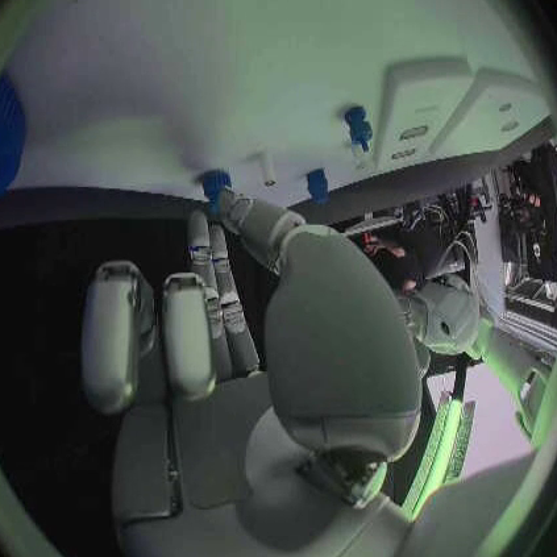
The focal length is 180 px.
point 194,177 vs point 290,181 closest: Point 194,177
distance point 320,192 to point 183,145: 12.2 cm
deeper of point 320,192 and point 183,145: Point 320,192
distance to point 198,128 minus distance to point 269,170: -4.1 cm
